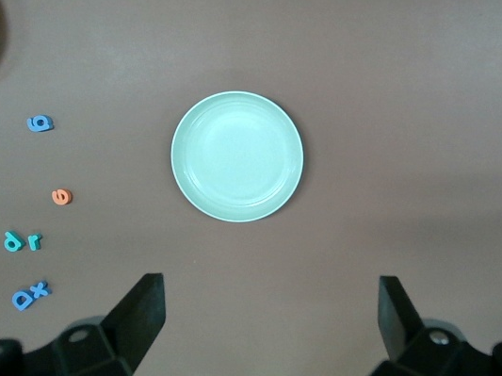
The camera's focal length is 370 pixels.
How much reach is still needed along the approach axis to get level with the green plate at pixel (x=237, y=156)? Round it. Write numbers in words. Sixteen inches
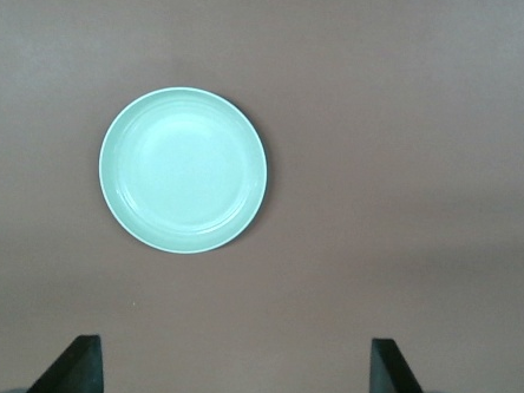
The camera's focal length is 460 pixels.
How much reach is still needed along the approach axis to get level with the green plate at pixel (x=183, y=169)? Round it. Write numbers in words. Sixteen inches
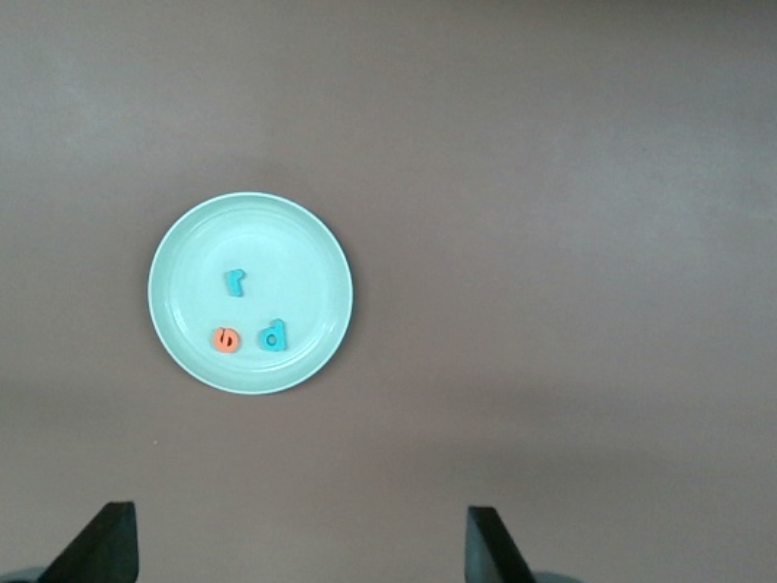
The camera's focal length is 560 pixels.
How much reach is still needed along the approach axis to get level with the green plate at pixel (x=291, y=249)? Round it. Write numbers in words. Sixteen inches
